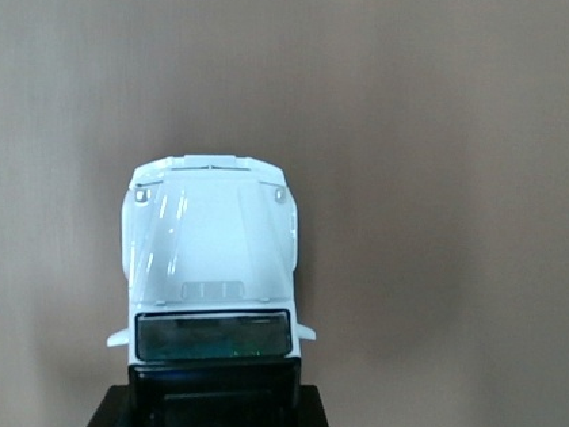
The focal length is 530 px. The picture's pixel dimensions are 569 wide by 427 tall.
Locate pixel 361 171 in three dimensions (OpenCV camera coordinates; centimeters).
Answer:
(2.5, -1.4, 18.0)

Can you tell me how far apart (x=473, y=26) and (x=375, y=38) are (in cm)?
3.5

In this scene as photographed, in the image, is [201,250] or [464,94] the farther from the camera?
[464,94]

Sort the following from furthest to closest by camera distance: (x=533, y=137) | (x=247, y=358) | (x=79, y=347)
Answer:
(x=533, y=137) > (x=79, y=347) > (x=247, y=358)

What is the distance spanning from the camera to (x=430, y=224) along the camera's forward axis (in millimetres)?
186

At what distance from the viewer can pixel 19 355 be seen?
0.163 m

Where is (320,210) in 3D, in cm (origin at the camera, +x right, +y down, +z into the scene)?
(1.2, -0.1, 17.8)

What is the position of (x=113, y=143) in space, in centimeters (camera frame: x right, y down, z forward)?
(-5.5, -2.2, 16.4)

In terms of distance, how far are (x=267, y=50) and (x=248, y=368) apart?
100 millimetres

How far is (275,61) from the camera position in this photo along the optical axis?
0.171m

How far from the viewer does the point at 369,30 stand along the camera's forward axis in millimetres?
177

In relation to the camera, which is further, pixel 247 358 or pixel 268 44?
pixel 268 44

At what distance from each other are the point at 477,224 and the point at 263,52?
0.095 m

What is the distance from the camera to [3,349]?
0.530 feet

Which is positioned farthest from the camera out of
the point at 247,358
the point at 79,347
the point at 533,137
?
the point at 533,137

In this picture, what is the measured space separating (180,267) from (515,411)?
138 millimetres

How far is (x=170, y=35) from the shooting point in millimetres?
165

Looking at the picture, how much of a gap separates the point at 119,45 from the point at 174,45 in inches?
0.67

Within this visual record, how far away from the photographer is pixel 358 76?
177 millimetres

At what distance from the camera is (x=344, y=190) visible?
0.179 metres

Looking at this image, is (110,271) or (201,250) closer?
(201,250)

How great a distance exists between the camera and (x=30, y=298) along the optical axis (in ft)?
0.532

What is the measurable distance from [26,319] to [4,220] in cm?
3.2
